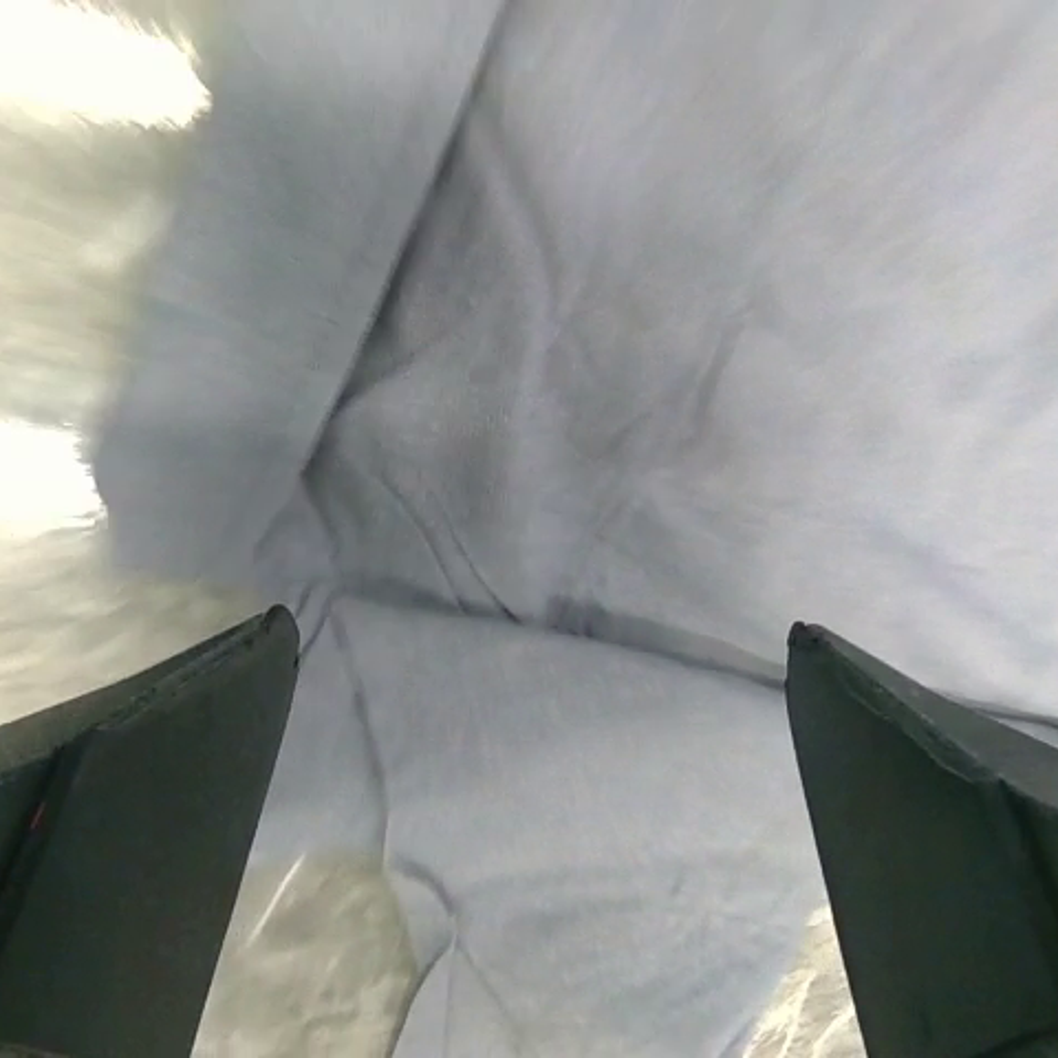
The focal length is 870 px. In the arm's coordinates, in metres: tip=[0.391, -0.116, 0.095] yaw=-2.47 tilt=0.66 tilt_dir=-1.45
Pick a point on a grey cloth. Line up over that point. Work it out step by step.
Grey cloth: pixel (666, 331)
Going straight down, the gripper lands at: (451, 529)
Error right in the image ≈ 0.054 m
Error up in the image ≈ 0.044 m
Image right, in the arm's axes = (cos(yaw), sin(yaw)) = (cos(-2.47), sin(-2.47)) = (-0.783, -0.622)
Image up, in the arm's axes = (-sin(yaw), cos(yaw)) = (0.622, -0.783)
Move = error right × image right + error up × image up = 0.054 × (-0.783, -0.622) + 0.044 × (0.622, -0.783) = (-0.015, -0.068) m
Target = tip + move = (0.391, -0.116) + (-0.015, -0.068) = (0.376, -0.184) m
Distance to move = √((-0.015)² + (-0.068)²) = 0.070 m
Already lined up (within 0.02 m)? 0.070 ≥ 0.02, so no
